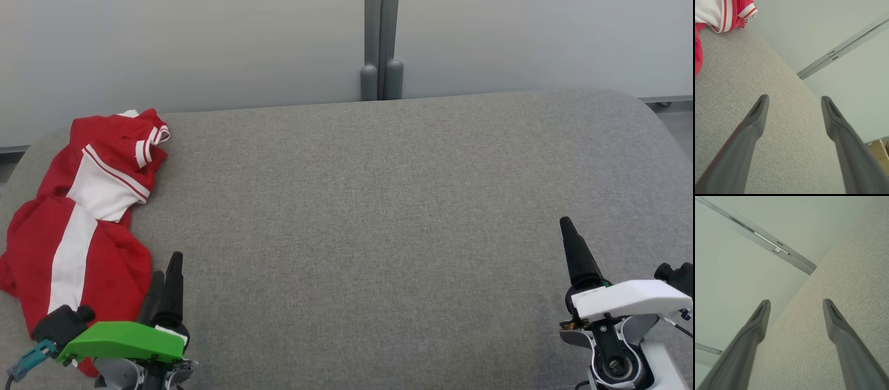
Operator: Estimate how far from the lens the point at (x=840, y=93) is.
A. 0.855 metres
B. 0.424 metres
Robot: A. 0.855 metres
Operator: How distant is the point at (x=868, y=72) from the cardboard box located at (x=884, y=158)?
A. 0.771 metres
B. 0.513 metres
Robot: A. 0.771 metres
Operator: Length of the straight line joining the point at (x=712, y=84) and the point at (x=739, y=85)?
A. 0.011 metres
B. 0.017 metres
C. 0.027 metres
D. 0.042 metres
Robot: D. 0.042 metres
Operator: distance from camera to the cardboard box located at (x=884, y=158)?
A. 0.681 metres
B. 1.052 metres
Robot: B. 1.052 metres
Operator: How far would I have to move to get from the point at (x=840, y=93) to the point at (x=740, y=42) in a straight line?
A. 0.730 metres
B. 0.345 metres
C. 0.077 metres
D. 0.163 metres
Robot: A. 0.730 metres
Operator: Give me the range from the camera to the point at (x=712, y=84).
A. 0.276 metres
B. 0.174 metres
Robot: B. 0.174 metres
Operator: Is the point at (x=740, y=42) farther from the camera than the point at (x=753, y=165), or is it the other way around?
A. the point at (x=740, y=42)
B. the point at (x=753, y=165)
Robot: A. the point at (x=740, y=42)
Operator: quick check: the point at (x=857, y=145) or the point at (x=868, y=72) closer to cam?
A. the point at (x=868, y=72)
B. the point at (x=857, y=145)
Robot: B. the point at (x=857, y=145)
